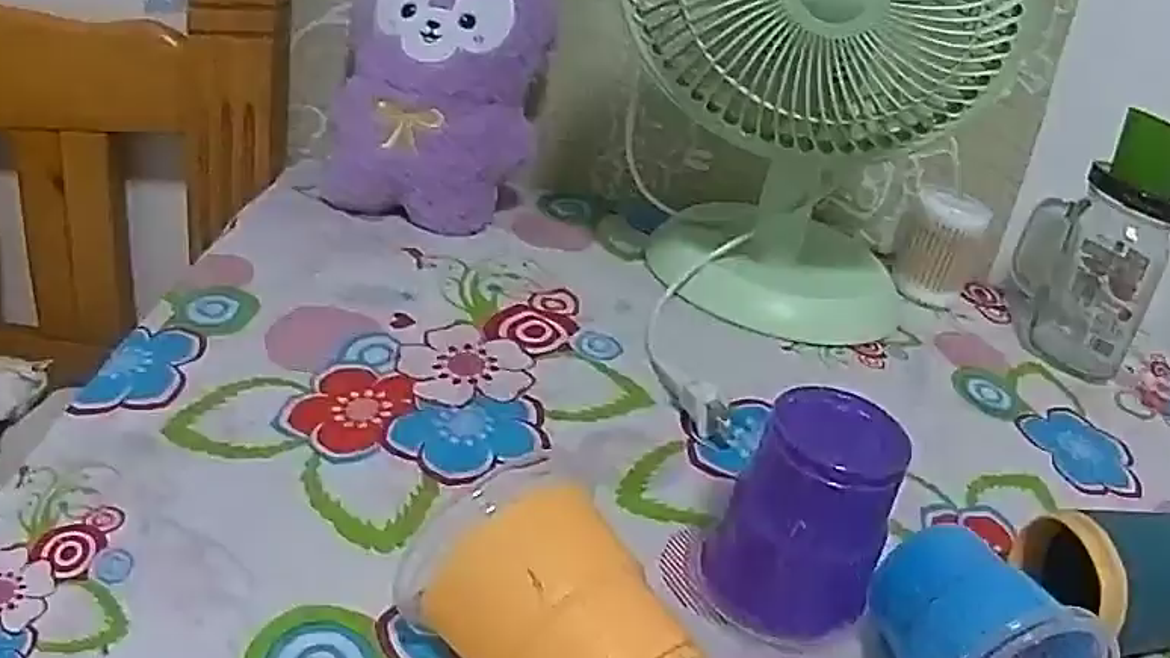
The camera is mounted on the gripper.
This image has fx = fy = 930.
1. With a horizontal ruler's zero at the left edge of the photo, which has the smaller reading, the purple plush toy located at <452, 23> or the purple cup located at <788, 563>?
The purple plush toy
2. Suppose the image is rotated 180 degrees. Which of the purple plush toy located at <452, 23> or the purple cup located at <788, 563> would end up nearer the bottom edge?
The purple plush toy
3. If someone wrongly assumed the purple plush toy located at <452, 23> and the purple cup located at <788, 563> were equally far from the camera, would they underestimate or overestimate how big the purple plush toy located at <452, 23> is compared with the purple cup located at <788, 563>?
Underestimate
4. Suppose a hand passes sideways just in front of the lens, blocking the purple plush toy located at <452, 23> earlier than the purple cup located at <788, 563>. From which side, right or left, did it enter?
Left
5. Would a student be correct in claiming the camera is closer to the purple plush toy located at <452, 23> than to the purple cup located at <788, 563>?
No
